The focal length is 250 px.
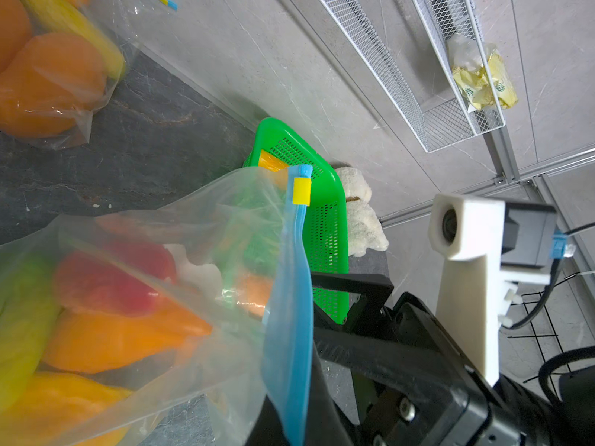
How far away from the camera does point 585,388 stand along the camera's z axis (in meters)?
0.122

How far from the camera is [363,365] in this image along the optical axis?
0.348 ft

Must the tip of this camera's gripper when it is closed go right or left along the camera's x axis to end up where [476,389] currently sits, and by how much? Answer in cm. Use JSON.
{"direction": "right", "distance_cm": 7.2}

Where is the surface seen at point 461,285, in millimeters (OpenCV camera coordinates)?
(85, 30, 131)

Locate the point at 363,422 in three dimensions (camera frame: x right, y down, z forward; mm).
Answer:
(31, 88, 122)

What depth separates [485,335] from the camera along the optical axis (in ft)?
0.382

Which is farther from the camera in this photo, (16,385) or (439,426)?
(16,385)

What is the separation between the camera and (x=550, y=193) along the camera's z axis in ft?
2.250

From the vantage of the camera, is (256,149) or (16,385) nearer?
(16,385)

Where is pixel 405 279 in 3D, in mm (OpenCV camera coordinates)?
(384, 186, 897)

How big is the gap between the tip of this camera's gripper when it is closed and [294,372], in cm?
2.3

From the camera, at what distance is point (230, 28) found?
1.357 ft

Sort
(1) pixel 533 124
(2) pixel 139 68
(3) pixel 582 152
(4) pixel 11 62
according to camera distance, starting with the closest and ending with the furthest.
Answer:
(4) pixel 11 62, (2) pixel 139 68, (1) pixel 533 124, (3) pixel 582 152

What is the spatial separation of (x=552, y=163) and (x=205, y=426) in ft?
3.221

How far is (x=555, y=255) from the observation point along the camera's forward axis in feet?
0.398

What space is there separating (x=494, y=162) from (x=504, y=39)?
1.241ft

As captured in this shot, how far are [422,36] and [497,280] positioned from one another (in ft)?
1.537

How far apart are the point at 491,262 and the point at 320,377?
9.7cm

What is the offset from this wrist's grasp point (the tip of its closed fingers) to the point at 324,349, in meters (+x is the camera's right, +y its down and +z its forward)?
(0.012, 0.004, 0.012)

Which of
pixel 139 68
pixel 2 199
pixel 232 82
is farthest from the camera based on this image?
pixel 232 82

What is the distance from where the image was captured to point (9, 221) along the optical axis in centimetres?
25.2

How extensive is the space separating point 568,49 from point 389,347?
65.6 centimetres

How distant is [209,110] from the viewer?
0.484m

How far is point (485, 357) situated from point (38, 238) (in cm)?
38.6

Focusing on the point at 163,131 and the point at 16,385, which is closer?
the point at 16,385

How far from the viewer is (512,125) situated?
0.590 metres

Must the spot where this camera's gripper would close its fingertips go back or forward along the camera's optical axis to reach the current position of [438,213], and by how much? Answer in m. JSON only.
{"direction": "forward", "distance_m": 0.042}
